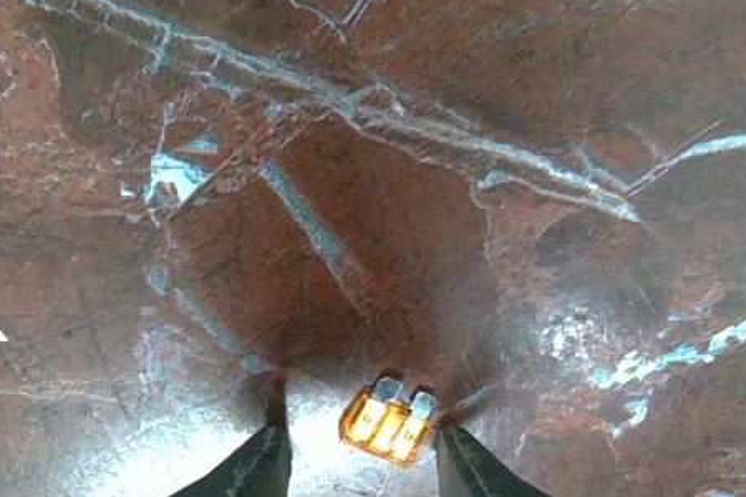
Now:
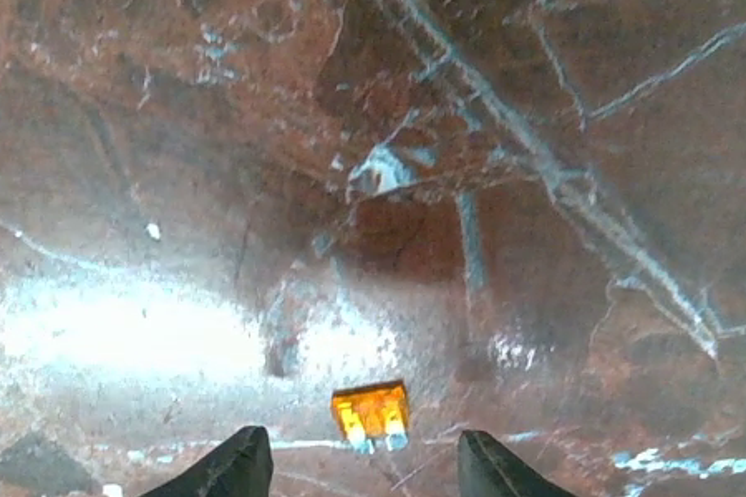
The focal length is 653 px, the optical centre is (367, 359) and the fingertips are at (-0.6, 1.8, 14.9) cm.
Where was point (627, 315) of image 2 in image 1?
[512, 216]
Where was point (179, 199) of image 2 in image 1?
[4, 294]
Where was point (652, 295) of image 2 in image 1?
[526, 182]
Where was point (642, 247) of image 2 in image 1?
[483, 135]
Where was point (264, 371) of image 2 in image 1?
[177, 432]
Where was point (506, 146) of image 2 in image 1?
[278, 96]
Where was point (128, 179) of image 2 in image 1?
out of view
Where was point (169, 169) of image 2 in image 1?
out of view
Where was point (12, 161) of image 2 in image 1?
out of view
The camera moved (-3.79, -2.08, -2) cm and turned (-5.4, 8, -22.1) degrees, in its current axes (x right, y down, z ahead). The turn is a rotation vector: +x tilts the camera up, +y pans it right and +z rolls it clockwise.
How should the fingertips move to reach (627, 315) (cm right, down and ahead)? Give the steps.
Same point in image 1: (512, 216)
Lens distortion: small
Without the rotation = (512, 216) rotated by (5.4, -8, 22.1) degrees = (477, 204)
Parallax in x = 477 - 627 = -150 px
Pixels from centre = 477 - 367 = 110 px
Depth = (focal length · move right - pixels from centre · move ahead) / parallax = (653 · (-3.79) - 110 · (-2)) / (-150) = (-2474.87 - (-220)) / (-150) = -2254.87 / (-150) = 15.0 cm
Right of the camera = (x - centre x) · depth / focal length = (627 - 367) · 15.0 / 653 = 6.0 cm
Down from the camera = (y - centre y) · depth / focal length = (315 - 359) · 15.0 / 653 = -1.0 cm
Offset = (right, down, depth) - fingertips = (6.0, -1.0, 15.0) - (-0.6, 1.8, 14.9) = (6.6, -2.8, 0.1) cm
Between the fingers? no
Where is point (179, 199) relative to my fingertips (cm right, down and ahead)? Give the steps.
Same point in image 1: (4, 294)
Lens distortion: small
Without the rotation = (4, 294) rotated by (5.4, -8, 22.1) degrees = (-63, 56)
Parallax in x = -63 - 179 = -242 px
Pixels from centre = -63 - 367 = -430 px
Depth = (focal length · move right - pixels from centre · move ahead) / parallax = (653 · (-3.79) - (-430) · (-2)) / (-242) = (-2474.87 - 860) / (-242) = -3334.87 / (-242) = 13.8 cm
Right of the camera = (x - centre x) · depth / focal length = (179 - 367) · 13.8 / 653 = -4.0 cm
Down from the camera = (y - centre y) · depth / focal length = (199 - 359) · 13.8 / 653 = -3.4 cm
Offset = (right, down, depth) - fingertips = (-4.0, -3.4, 13.8) - (-0.6, 1.8, 14.9) = (-3.4, -5.2, -1.1) cm
Between the fingers? no
